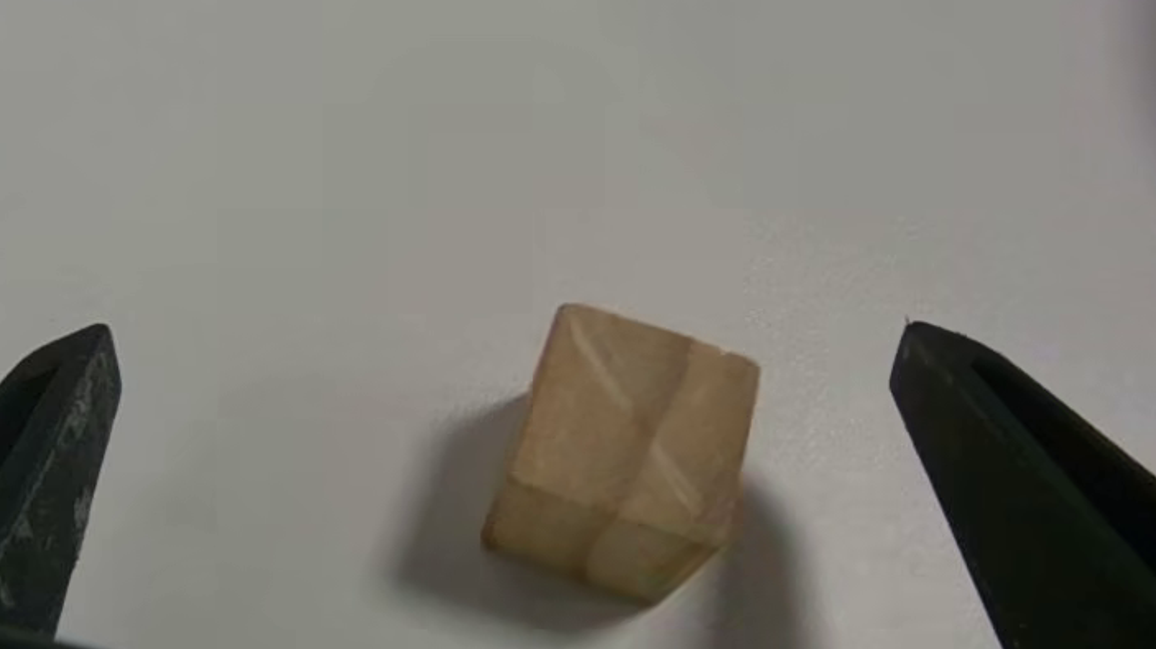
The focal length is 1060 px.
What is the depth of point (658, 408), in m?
0.123
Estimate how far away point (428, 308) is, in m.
0.160
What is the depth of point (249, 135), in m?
0.172
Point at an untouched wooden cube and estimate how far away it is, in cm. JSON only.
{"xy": [620, 492], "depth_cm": 11.9}
